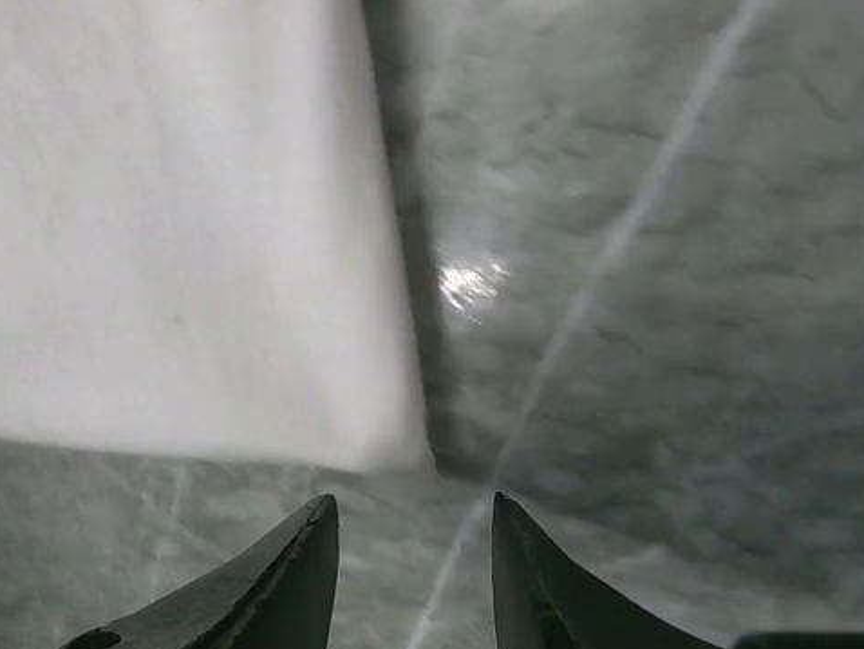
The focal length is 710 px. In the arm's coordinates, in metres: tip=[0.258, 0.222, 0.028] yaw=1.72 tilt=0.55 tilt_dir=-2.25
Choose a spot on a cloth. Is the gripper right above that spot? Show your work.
Cloth: pixel (123, 235)
Spot straight below the gripper: (443, 474)
Offset right in the image ≈ -0.063 m
Offset up in the image ≈ 0.053 m
Image right, in the arm's axes = (cos(yaw), sin(yaw)) = (cos(1.72), sin(1.72)) = (-0.149, 0.989)
Image up, in the arm's axes = (-sin(yaw), cos(yaw)) = (-0.989, -0.149)
Move = offset right × image right + offset up × image up = -0.063 × (-0.149, 0.989) + 0.053 × (-0.989, -0.149) = (-0.043, -0.070) m
Target = tip + move = (0.258, 0.222) + (-0.043, -0.070) = (0.215, 0.152) m
Length of the move = √((-0.043)² + (-0.070)²) = 0.082 m
Lined up (within 0.02 m)? 0.082 ≥ 0.02, so no
